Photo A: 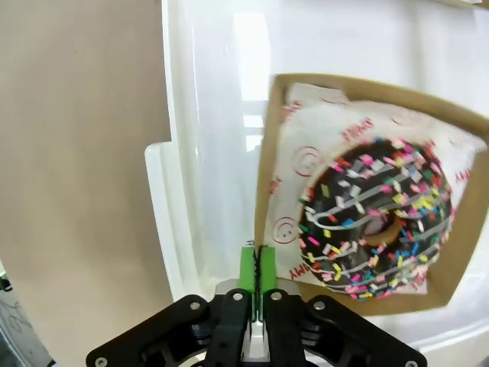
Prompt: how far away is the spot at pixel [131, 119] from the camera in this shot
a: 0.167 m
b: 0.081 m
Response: a

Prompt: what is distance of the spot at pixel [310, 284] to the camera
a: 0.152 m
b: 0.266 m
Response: a

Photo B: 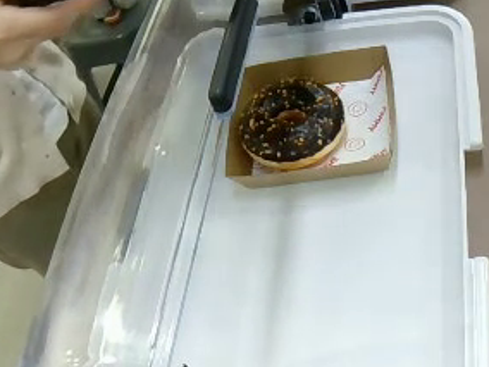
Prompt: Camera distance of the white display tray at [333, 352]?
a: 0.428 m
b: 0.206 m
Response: a

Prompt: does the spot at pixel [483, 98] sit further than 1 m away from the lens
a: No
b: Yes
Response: a

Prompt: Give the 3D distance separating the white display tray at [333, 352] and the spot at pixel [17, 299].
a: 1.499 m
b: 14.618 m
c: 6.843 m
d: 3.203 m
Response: a

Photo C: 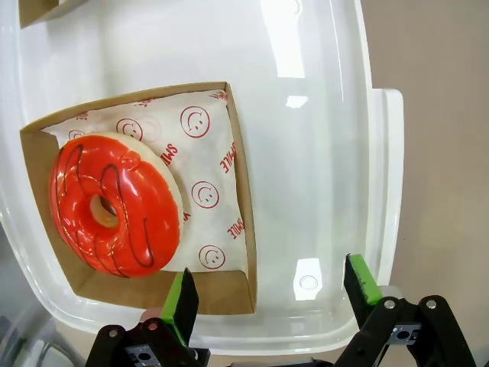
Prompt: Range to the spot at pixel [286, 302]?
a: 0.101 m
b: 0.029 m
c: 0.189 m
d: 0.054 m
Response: c

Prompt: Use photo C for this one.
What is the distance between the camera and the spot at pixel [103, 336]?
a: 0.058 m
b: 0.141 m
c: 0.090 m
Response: c

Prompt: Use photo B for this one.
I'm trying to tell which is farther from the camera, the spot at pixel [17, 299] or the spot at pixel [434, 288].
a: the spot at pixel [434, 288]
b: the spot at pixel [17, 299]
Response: b

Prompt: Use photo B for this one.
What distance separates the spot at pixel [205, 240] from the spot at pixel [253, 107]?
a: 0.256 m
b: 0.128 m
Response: b

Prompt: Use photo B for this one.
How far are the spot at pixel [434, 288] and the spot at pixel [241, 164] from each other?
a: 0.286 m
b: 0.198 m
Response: b

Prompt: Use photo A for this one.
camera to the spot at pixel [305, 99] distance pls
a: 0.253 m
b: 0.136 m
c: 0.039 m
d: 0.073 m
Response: b

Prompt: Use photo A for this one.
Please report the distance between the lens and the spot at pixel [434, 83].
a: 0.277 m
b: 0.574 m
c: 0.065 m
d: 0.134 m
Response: d

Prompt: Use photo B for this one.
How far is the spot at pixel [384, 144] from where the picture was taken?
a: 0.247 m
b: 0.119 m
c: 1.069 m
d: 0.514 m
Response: d

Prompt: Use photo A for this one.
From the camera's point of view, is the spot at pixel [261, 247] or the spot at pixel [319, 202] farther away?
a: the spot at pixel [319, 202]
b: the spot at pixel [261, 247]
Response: b

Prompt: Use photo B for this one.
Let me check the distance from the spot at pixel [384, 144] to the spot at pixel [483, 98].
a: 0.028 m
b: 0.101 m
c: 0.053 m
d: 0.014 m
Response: b

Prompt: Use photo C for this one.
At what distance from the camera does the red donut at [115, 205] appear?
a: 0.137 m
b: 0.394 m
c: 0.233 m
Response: a

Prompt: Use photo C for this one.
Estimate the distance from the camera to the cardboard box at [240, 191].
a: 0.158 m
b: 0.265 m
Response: a

